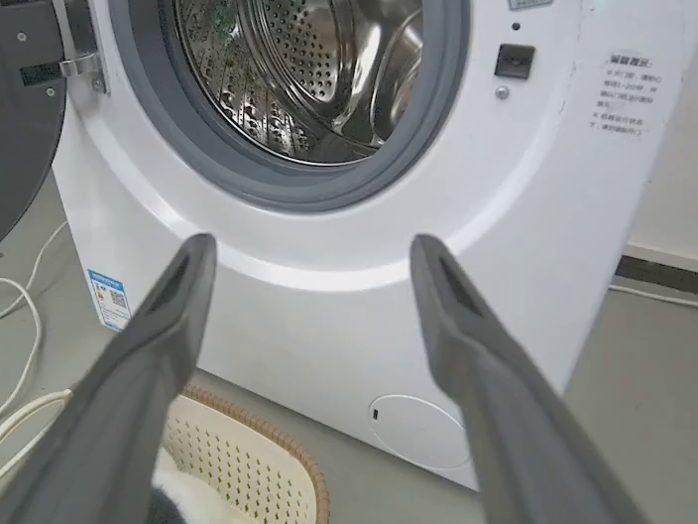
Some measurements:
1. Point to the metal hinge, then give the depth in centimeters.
(73,18), 42.9 cm
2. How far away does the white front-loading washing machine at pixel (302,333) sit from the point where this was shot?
about 53.4 cm
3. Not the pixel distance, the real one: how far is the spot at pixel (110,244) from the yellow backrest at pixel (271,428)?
not in the image
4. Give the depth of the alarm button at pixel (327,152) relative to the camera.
no alarm button visible
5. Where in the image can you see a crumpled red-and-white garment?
crumpled red-and-white garment not visible
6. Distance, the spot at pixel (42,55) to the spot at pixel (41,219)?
about 73.1 cm
